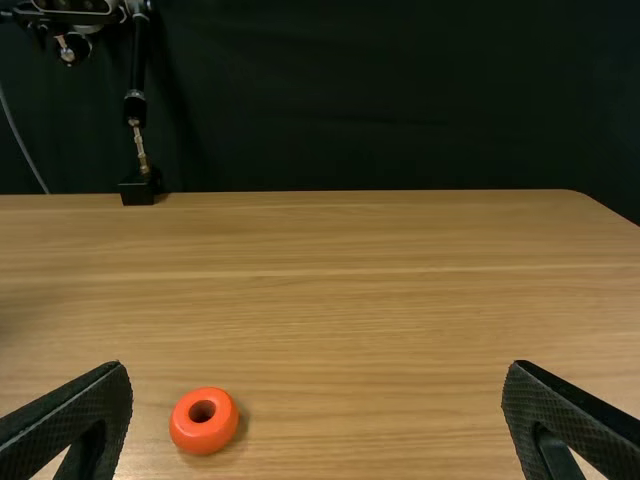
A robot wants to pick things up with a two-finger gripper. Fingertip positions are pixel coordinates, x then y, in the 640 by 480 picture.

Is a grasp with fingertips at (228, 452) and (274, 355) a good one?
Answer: No

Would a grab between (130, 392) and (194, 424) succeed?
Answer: No

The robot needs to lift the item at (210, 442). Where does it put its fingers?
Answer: [[154, 446], [253, 411]]

